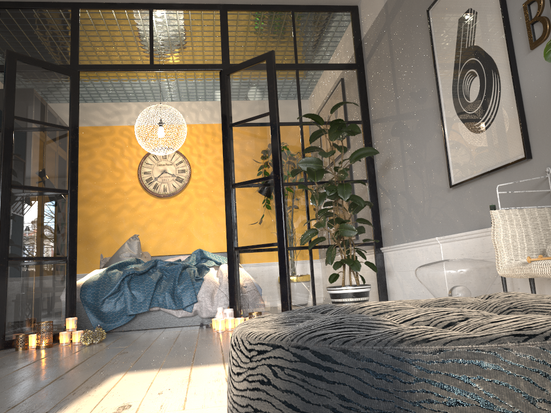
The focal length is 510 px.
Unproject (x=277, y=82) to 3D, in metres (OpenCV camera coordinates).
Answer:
(0.02, -1.17, 4.74)

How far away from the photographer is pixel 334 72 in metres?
4.82

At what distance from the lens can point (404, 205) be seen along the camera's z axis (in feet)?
13.4

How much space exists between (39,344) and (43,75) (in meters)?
2.17

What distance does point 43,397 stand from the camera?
2.07 meters

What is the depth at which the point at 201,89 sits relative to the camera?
6888 millimetres

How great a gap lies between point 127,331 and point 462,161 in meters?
3.34

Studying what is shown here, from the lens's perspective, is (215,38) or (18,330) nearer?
(18,330)

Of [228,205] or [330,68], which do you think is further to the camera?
[330,68]

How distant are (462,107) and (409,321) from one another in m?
2.61

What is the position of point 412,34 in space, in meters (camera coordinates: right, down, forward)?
(1.02, -1.28, 3.71)

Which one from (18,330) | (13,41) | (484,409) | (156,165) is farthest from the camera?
(156,165)

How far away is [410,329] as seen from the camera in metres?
0.59

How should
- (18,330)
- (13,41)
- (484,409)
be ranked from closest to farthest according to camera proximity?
(484,409)
(18,330)
(13,41)

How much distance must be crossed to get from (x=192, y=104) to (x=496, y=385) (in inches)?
282

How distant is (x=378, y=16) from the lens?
4.40m

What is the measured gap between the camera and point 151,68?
4.59 m

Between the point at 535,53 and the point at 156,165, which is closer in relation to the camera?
the point at 535,53

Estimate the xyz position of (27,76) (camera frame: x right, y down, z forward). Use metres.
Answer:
(-2.03, -1.07, 4.12)

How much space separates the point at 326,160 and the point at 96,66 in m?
2.26

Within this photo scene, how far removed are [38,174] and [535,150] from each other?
3.58m

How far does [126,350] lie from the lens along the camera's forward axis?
337cm

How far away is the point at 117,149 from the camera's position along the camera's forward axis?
7.10m
